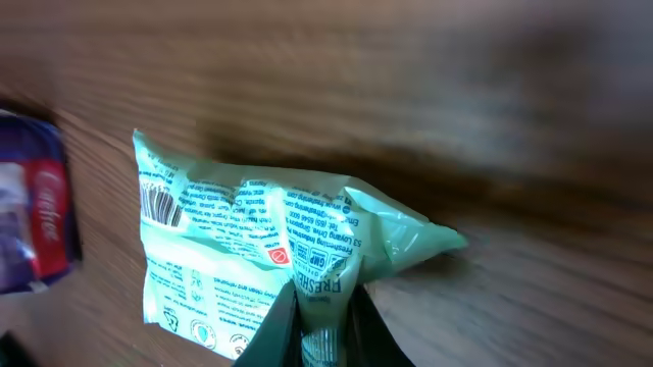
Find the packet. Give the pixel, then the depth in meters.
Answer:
(236, 240), 0.104 meters

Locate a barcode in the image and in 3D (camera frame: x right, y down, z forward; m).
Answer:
(159,200), at (-0.059, 0.007, 0.119)

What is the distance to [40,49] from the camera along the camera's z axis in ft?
0.739

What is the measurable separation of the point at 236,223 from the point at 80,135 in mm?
191

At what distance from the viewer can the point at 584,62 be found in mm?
85

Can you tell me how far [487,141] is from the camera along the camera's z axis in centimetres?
10.0

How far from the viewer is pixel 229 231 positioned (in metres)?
0.104

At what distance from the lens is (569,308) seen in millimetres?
99

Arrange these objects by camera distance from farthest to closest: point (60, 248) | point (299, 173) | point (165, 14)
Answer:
point (60, 248) → point (165, 14) → point (299, 173)

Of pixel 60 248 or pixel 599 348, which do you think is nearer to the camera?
pixel 599 348

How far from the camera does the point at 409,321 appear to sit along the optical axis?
12.8 centimetres

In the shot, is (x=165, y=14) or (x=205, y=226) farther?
(x=165, y=14)

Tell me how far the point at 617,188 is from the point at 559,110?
2.5 cm

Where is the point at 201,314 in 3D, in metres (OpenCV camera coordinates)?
(-0.045, 0.048, 0.120)

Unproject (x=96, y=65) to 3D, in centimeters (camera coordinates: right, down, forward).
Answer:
(-13.5, -6.9, 19.6)

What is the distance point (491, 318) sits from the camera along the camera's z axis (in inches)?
4.41

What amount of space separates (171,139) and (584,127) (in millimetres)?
174

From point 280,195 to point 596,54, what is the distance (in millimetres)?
89

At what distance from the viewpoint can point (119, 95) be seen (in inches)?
7.50
